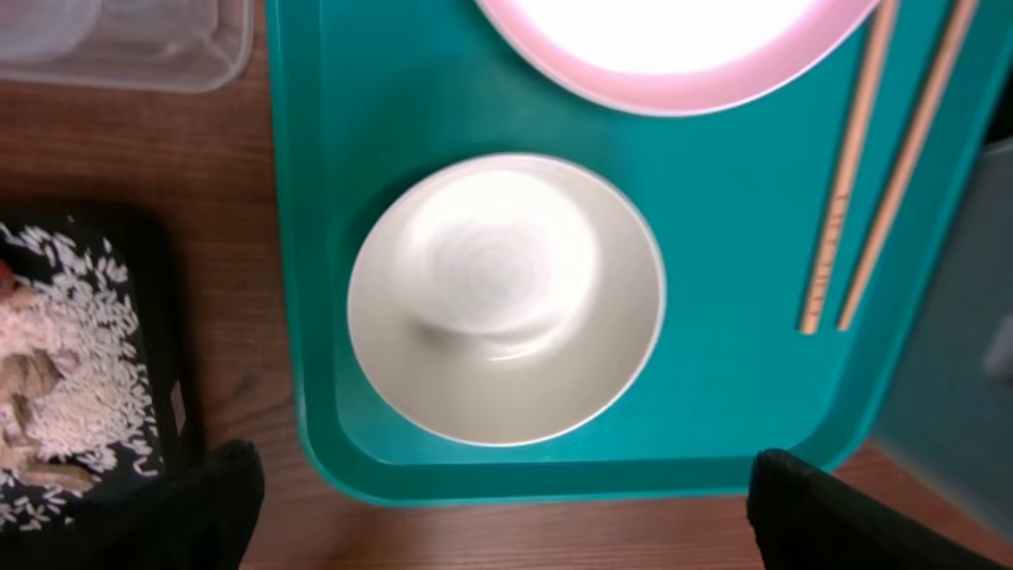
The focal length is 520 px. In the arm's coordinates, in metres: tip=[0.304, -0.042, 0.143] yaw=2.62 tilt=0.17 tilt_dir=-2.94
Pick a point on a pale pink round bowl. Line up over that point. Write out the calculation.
Pale pink round bowl: pixel (701, 92)
Going straight down, the gripper lands at: (464, 254)
Error right in the picture ≈ 0.097 m
Error up in the picture ≈ 0.070 m
Picture right, in the arm's axes = (cos(yaw), sin(yaw)) = (cos(2.62), sin(2.62)) = (-0.867, 0.498)
Picture up, in the arm's axes = (-sin(yaw), cos(yaw)) = (-0.498, -0.867)
Move = error right × picture right + error up × picture up = 0.097 × (-0.867, 0.498) + 0.070 × (-0.498, -0.867) = (-0.119, -0.012) m
Target = tip + move = (0.304, -0.042) + (-0.119, -0.012) = (0.185, -0.054) m
Distance to move = √((-0.119)² + (-0.012)²) = 0.120 m
Lined up already (within 0.02 m)? 0.120 ≥ 0.02, so no
